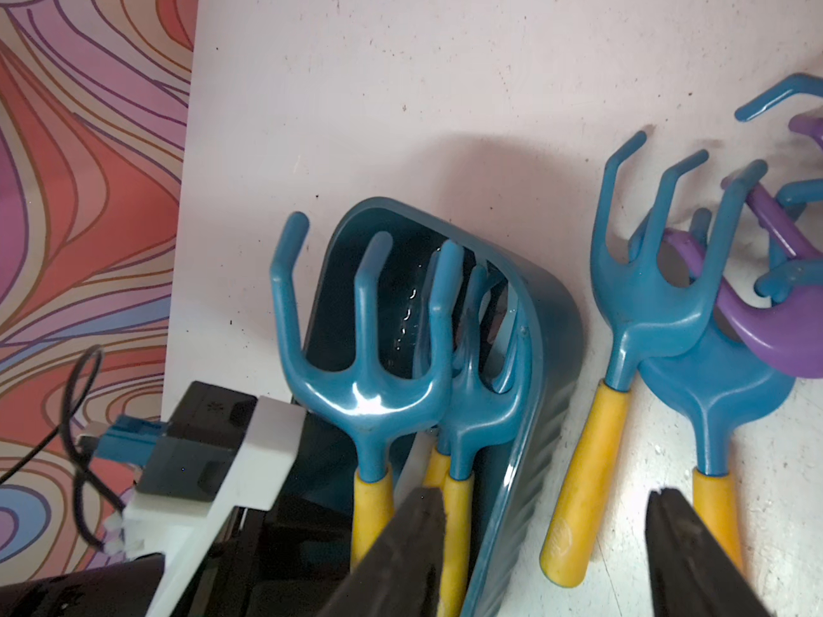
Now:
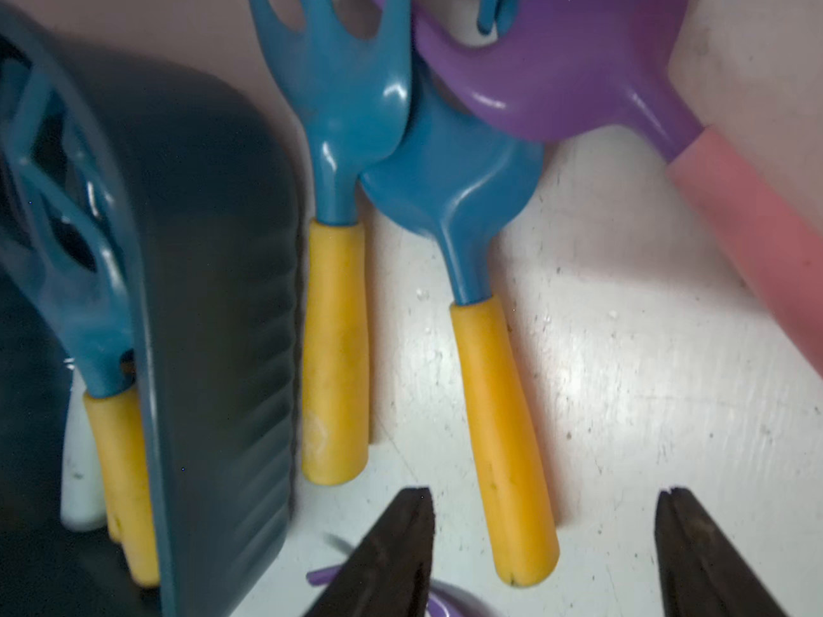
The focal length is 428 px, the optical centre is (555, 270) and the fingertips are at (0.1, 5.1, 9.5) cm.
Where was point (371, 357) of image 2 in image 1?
[608, 489]
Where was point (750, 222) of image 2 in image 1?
out of view
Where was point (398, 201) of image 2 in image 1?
[671, 386]
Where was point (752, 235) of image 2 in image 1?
out of view
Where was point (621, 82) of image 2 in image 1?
out of view
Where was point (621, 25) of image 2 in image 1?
out of view
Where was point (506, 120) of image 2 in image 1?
[772, 356]
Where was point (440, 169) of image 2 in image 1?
[710, 373]
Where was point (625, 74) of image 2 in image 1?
out of view
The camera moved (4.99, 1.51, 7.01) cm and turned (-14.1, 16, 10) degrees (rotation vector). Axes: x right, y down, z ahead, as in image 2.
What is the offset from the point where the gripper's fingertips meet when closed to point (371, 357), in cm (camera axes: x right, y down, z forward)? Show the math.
In image 1: (608, 489)
Lens distortion: small
With the camera's turn undone = (608, 489) rotated by (14.1, -16, -10) degrees = (514, 367)
Parallax in x = 514 − 371 = 143 px
Pixels from centre = 514 − 555 = -41 px
Depth = (focal length × move right − pixels from centre × move ahead) / parallax = (428 × 4.99 − (-41) × 7.01) / 143 = (2135.72 − (-287.41)) / 143 = 2423.13 / 143 = 16.9 cm
Right of the camera ≈ -7.3 cm
Down from the camera ≈ 3.2 cm
From the fingertips = (right, down, depth) − fingertips = (-7.3, 3.2, 16.9) − (0.1, 5.1, 9.5) = (-7.4, -1.9, 7.4) cm
Between the fingers? no
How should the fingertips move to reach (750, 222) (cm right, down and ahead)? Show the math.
In image 1: out of view, so can't triangulate
Estimated depth ≈ 11.2 cm
Right of the camera = (x − centre x) × depth / focal length = (750 − 555) × 11.2 / 428 = 5.1 cm
Down from the camera = (y − centre y) × depth / focal length = (222 − 270) × 11.2 / 428 = -1.3 cm
From the fingertips = (right, down, depth) − fingertips = (5.1, -1.3, 11.2) − (0.1, 5.1, 9.5) = (5.0, -6.4, 1.7) cm
Between the fingers? no
